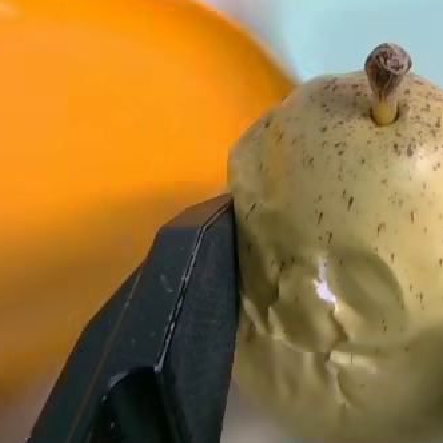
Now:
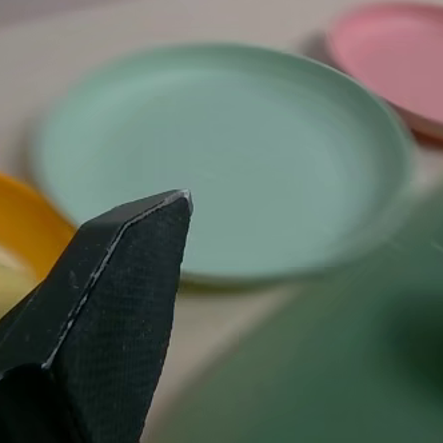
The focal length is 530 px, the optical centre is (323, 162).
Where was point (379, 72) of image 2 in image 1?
out of view
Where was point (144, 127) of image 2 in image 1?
[354, 19]
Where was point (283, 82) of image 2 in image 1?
out of view
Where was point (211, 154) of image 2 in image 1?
[415, 59]
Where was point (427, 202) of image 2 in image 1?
out of view
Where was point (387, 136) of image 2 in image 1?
out of view
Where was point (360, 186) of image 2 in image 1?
out of view
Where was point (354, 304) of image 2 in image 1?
out of view
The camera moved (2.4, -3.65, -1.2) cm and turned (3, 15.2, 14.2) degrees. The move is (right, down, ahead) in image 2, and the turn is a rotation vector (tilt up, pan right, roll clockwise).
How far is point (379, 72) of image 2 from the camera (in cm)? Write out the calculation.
In image 1: out of view, so can't triangulate
Depth by eye ≈ 39.2 cm
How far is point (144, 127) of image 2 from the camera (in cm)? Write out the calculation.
In image 1: (354, 19)
Lens distortion: small
Corrected for the turn = (354, 19) rotated by (-3, -15.2, -14.2) degrees = (180, 59)
Shift in y = 59 - 127 = -68 px
Pixels from centre = 59 - 162 = -103 px
Depth = (focal length * move down - pixels from centre * move ahead) / shift = (530 * (-3.65) - (-103) * (-1.2)) / (-68) = (-1934.5 - 123.6) / (-68) = -2058.1 / (-68) = 30.3 cm
